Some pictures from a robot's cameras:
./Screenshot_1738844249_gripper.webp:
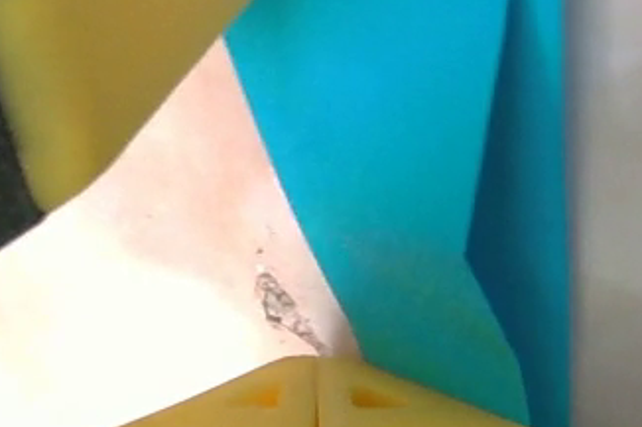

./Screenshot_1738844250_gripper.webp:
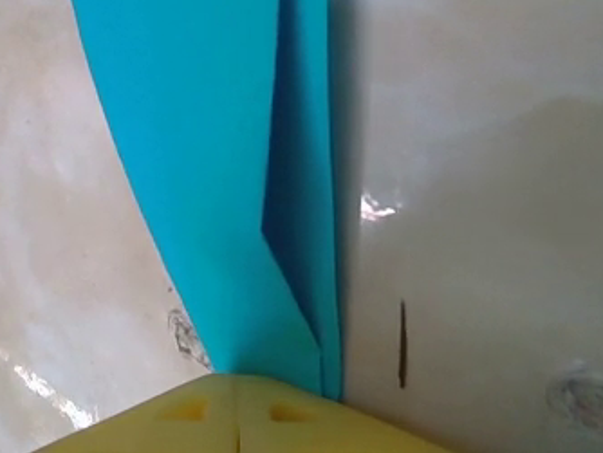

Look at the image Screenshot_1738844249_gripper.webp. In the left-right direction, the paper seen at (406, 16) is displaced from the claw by 8 millimetres to the right.
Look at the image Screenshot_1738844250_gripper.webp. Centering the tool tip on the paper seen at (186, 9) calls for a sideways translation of 6 millimetres to the left.
